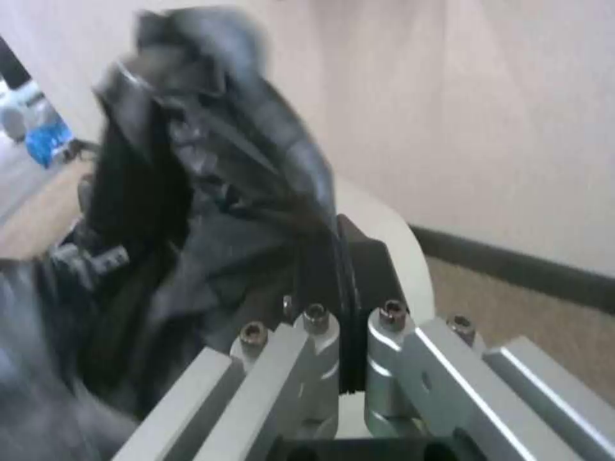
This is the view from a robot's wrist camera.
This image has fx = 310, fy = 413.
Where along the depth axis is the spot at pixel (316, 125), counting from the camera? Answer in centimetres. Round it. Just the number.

62

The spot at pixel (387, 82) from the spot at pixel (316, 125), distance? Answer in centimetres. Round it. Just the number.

17

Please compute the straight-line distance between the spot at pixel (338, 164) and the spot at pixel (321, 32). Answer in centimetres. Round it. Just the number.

21

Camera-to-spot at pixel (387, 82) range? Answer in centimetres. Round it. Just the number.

49

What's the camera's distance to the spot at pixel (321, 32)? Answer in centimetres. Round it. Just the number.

50

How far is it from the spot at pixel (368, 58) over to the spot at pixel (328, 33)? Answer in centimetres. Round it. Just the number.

7

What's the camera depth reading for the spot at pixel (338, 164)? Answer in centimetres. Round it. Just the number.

65

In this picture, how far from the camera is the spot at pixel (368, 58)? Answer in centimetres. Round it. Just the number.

48

